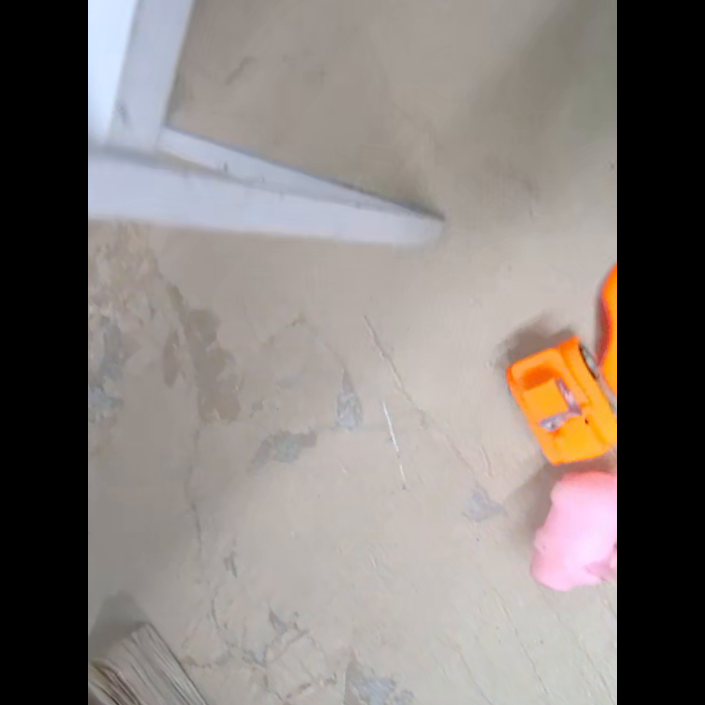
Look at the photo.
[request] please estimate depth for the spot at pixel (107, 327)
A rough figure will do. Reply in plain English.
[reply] I'd estimate 35 centimetres.
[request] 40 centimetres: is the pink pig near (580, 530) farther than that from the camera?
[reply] No
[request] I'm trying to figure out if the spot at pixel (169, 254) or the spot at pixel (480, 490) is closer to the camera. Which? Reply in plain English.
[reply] The spot at pixel (480, 490) is in front.
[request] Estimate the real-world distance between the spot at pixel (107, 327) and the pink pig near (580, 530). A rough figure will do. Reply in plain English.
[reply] Close to 25 centimetres.
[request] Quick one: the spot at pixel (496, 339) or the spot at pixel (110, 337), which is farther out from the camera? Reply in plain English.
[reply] The spot at pixel (110, 337) lies farther out.
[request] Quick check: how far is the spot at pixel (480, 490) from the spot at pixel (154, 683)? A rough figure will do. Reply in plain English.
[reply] About 20 centimetres.
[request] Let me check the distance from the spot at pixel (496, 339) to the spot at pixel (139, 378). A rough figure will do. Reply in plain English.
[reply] Somewhere around 18 centimetres.
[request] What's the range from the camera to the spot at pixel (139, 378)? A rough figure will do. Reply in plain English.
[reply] The depth is 34 centimetres.
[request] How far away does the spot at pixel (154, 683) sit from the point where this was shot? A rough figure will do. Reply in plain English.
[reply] Around 34 centimetres.
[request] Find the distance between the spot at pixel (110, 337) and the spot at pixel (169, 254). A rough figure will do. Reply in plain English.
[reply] Straight line: 6 centimetres.
